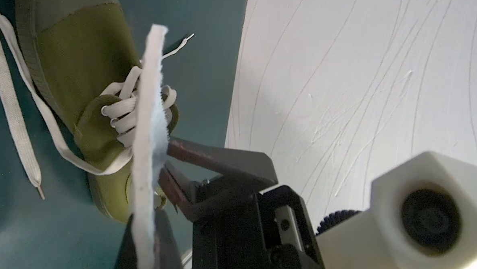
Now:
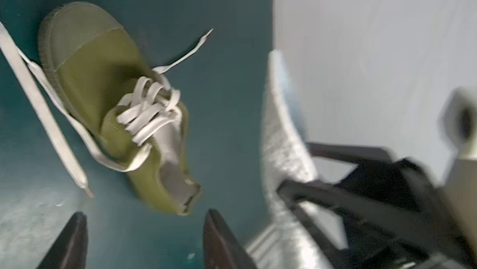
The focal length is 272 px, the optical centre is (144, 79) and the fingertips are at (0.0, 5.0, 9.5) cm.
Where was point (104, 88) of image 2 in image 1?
[90, 70]
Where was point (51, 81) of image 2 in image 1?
[25, 47]
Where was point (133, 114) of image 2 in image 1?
[123, 108]
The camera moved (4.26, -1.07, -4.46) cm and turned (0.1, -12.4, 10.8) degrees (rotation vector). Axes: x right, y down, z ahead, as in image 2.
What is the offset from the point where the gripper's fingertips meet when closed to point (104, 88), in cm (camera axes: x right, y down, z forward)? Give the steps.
In image 1: (90, 70)
Lens distortion: small
With the camera's turn undone = (90, 70) rotated by (-0.1, 12.4, -10.8) degrees = (149, 75)
Shift in x = 149 - 104 = 45 px
Pixels from centre = 149 - 144 = 5 px
Depth = (focal length * move right - pixels from centre * move ahead) / shift = (272 * 4.26 - 5 * (-4.46)) / 45 = (1158.72 - (-22.3)) / 45 = 1181.02 / 45 = 26.2 cm
Right of the camera = (x - centre x) * depth / focal length = (104 - 144) * 26.2 / 272 = -3.9 cm
Down from the camera = (y - centre y) * depth / focal length = (88 - 79) * 26.2 / 272 = 0.9 cm
Offset = (right, down, depth) - fingertips = (-3.9, 0.9, 26.2) - (0.0, 5.0, 9.5) = (-3.9, -4.1, 16.7) cm
Between the fingers? no
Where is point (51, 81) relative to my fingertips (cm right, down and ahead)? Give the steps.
In image 1: (25, 47)
Lens distortion: small
With the camera's turn undone = (25, 47) rotated by (-0.1, 12.4, -10.8) degrees = (86, 66)
Shift in x = 86 - 51 = 35 px
Pixels from centre = 86 - 144 = -58 px
Depth = (focal length * move right - pixels from centre * move ahead) / shift = (272 * 4.26 - (-58) * (-4.46)) / 35 = (1158.72 - 258.68) / 35 = 900.04 / 35 = 25.7 cm
Right of the camera = (x - centre x) * depth / focal length = (51 - 144) * 25.7 / 272 = -8.8 cm
Down from the camera = (y - centre y) * depth / focal length = (81 - 79) * 25.7 / 272 = 0.2 cm
Offset = (right, down, depth) - fingertips = (-8.8, 0.2, 25.7) - (0.0, 5.0, 9.5) = (-8.8, -4.8, 16.2) cm
Between the fingers? no
